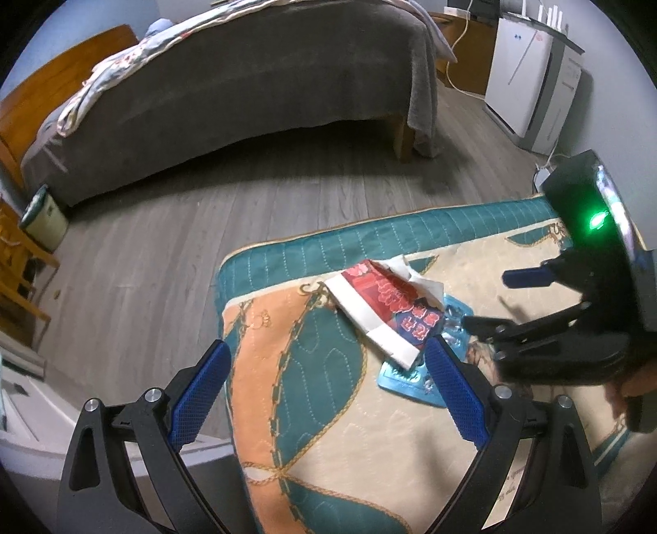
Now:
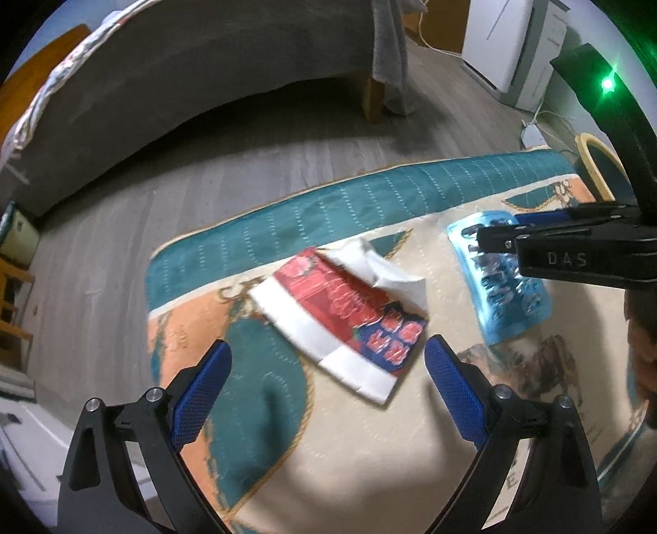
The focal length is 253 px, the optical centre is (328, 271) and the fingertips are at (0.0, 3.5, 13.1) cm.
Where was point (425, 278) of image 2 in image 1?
[443, 283]
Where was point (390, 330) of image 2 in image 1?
[417, 316]
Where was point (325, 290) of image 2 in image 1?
[376, 285]
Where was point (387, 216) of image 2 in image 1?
[422, 245]
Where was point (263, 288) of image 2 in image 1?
[333, 281]
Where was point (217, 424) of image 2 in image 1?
[285, 388]
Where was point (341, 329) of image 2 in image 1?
[385, 313]
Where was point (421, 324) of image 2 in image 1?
[439, 314]
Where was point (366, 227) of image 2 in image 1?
[407, 251]
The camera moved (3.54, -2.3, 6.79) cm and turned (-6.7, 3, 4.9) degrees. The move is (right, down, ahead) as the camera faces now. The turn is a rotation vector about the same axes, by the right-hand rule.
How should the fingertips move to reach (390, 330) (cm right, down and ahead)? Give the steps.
In image 1: (417, 316)
Lens distortion: small
With the camera's turn undone = (417, 316) rotated by (6.7, -3, -4.9) degrees = (404, 279)
Shift in y = 279 - 330 = -51 px
Pixels from centre = 279 - 271 = 8 px
Depth = (focal length × move down - pixels from centre × move ahead) / shift = (253 × (-2.3) - 8 × 6.79) / (-51) = (-581.9 - 54.32) / (-51) = -636.22 / (-51) = 12.5 cm
Right of the camera ≈ 3.2 cm
Down from the camera ≈ 3.0 cm
From the fingertips = (right, down, depth) - fingertips = (3.2, 3.0, 12.5) - (0.0, 3.5, 13.1) = (3.2, -0.5, -0.6) cm
If I closed now, would that point be between the fingertips? maybe
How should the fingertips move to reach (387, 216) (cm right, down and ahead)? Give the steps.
In image 1: (422, 245)
Lens distortion: too large to triangulate
Estimated depth ≈ 17.6 cm
Right of the camera ≈ 4.2 cm
Down from the camera ≈ -4.0 cm
From the fingertips = (right, down, depth) - fingertips = (4.2, -4.0, 17.6) - (0.0, 3.5, 13.1) = (4.2, -7.5, 4.5) cm
If I closed now, would that point be between the fingertips? no
